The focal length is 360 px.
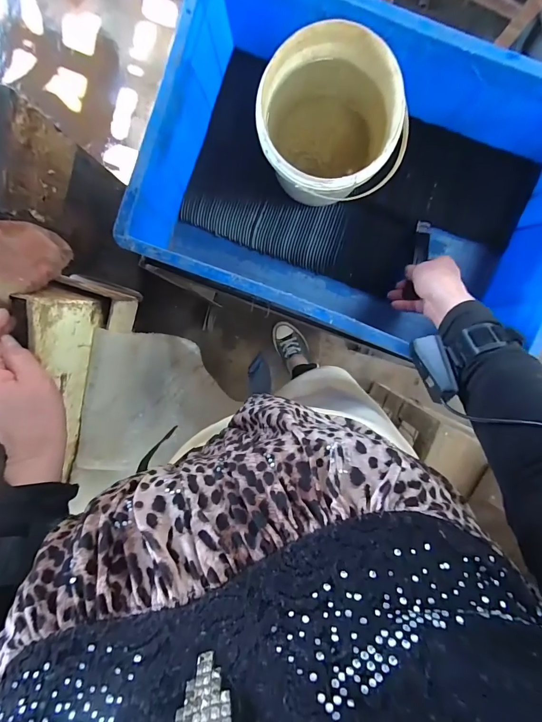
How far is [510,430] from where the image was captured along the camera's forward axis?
11.76 inches

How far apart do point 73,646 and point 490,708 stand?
0.541 ft

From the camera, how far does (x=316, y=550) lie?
0.529ft

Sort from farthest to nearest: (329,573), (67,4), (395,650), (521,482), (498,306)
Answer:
(67,4)
(498,306)
(521,482)
(329,573)
(395,650)

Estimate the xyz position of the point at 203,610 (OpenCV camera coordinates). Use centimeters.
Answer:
(-2.9, 10.8, 15.4)

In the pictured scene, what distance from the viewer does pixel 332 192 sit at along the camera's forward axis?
1.369ft

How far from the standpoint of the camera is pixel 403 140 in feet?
1.42

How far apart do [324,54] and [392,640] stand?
53.1 cm

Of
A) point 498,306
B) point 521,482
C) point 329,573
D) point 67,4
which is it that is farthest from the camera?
point 67,4

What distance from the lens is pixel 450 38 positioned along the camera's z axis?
1.233ft

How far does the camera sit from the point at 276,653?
0.14 meters

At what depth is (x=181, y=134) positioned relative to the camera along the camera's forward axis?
0.45 m

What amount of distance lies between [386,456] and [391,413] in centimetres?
86.7

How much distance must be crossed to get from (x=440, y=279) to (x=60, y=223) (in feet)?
2.15

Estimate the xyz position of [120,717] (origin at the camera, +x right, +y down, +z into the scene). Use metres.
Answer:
(-0.058, 0.138, 0.138)

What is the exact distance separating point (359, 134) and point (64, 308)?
43.9 cm

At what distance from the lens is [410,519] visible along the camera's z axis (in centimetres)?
17.0

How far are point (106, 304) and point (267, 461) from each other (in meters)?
0.37

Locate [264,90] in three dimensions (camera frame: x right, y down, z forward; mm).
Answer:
(-8, -297, 391)

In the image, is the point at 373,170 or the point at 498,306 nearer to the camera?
the point at 373,170

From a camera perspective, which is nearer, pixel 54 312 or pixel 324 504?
pixel 324 504

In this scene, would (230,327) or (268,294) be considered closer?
(268,294)

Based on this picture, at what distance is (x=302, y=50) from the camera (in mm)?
399
